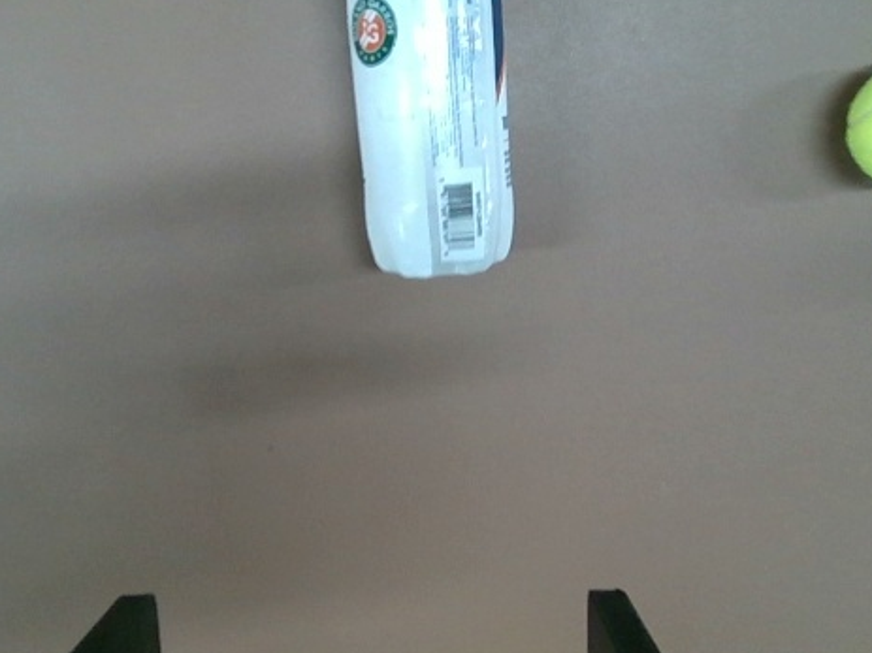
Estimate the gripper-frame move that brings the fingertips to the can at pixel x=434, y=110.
18 millimeters to the right; 143 millimeters up; 185 millimeters forward
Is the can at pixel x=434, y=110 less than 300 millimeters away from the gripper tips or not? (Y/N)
Y
